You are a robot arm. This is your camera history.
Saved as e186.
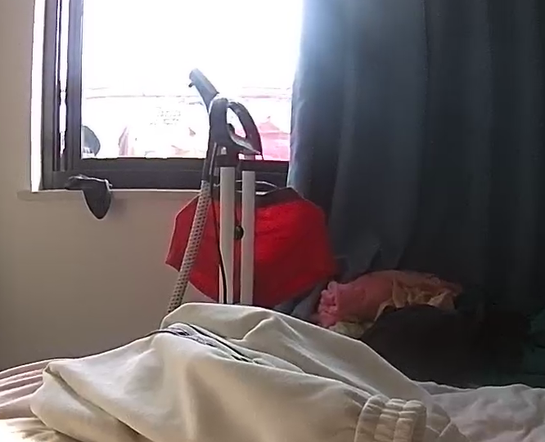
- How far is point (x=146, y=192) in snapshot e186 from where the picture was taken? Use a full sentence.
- From the lens, point (x=146, y=192) in snapshot e186 is about 1.81m away.
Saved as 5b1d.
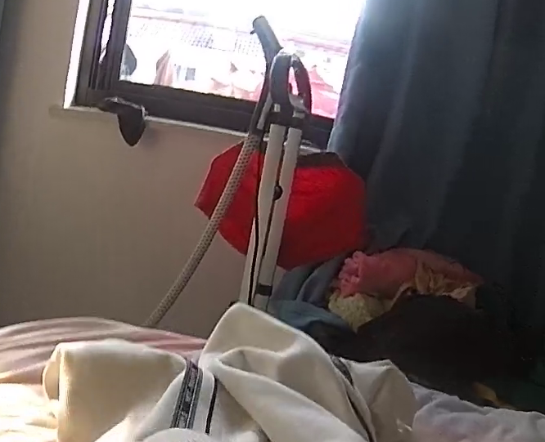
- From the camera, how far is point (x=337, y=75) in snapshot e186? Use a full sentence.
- The camera sees point (x=337, y=75) in snapshot e186 at a depth of 1.72m.
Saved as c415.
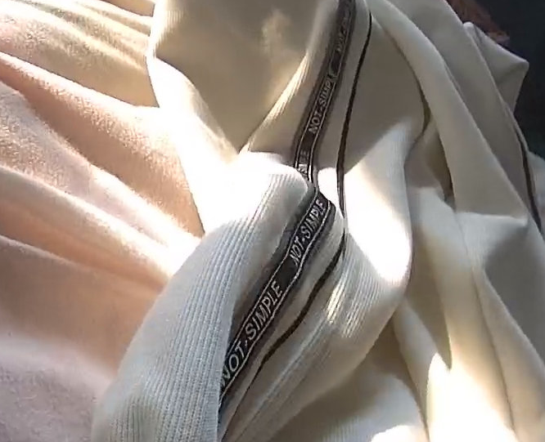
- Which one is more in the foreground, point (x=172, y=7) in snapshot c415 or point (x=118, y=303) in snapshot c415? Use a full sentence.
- Of point (x=172, y=7) in snapshot c415 and point (x=118, y=303) in snapshot c415, the camera is closer to point (x=118, y=303) in snapshot c415.
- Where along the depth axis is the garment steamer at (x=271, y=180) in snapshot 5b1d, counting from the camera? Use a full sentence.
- The estimated depth of the garment steamer at (x=271, y=180) in snapshot 5b1d from the camera is 1.24m.
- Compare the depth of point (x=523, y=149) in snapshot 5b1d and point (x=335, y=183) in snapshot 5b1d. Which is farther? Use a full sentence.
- Of the two, point (x=523, y=149) in snapshot 5b1d and point (x=335, y=183) in snapshot 5b1d, the farther is point (x=523, y=149) in snapshot 5b1d.
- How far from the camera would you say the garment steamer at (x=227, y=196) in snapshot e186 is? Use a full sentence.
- The distance from the camera to the garment steamer at (x=227, y=196) in snapshot e186 is 1.27m.
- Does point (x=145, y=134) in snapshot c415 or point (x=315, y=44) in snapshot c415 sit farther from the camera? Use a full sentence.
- Between point (x=145, y=134) in snapshot c415 and point (x=315, y=44) in snapshot c415, the object deeper in the scene is point (x=315, y=44) in snapshot c415.
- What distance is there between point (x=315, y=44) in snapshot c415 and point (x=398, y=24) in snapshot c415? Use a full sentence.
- The segment joining point (x=315, y=44) in snapshot c415 and point (x=398, y=24) in snapshot c415 has a length of 0.07m.
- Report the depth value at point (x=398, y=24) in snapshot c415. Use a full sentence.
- Point (x=398, y=24) in snapshot c415 is at a depth of 0.37m.
